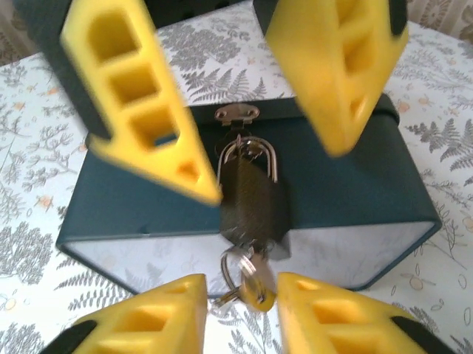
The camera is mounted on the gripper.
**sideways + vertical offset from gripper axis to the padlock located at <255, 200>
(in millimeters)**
5 millimeters to the right, 23 millimeters up

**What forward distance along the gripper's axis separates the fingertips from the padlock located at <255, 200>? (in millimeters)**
around 16 millimeters

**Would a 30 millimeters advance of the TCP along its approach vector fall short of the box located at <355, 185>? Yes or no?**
yes

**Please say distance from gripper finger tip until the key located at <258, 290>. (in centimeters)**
around 0.5 centimeters

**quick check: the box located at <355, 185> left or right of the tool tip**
right

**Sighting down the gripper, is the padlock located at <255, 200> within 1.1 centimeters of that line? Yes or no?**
no

